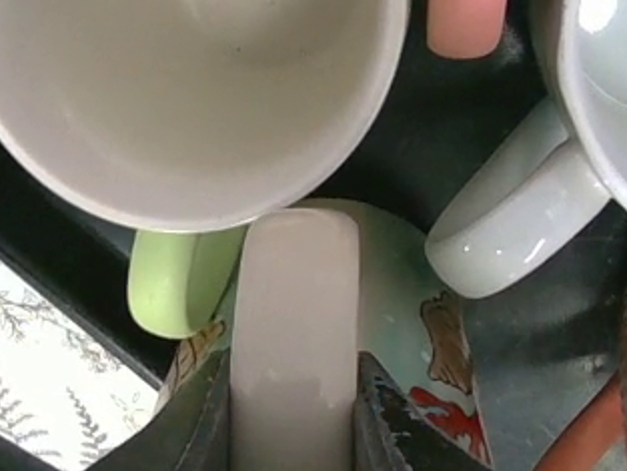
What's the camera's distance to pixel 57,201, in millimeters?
272 millimeters

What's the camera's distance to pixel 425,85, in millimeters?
246 millimeters

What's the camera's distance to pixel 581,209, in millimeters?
174 millimeters

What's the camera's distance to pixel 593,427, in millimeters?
239 millimeters

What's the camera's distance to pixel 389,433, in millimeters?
101 millimeters

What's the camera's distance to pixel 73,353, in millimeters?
294 millimeters

